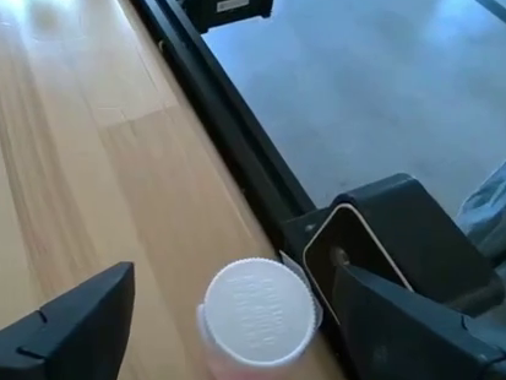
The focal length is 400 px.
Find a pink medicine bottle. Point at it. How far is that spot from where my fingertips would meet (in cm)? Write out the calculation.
Where the fingertips would meet: pixel (236, 284), depth ≈ 11.0 cm
Pink medicine bottle: pixel (257, 321), depth ≈ 9.1 cm
Ahead = object depth - fingertip depth = 9.1 - 11.0 = -1.9 cm
Right of the fingertips ≈ 0.3 cm
Down from the fingertips ≈ 0.5 cm
Distance = sqrt(ahead^2 + right^2 + down^2) = sqrt((-1.9)^2 + 0.3^2 + 0.5^2) = 2.0 cm
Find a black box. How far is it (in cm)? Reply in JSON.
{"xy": [392, 238], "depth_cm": 11.2}
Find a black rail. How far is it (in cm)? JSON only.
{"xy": [221, 114], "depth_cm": 21.0}
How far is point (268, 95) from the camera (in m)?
1.344
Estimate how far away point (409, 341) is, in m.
0.073
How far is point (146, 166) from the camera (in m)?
0.194
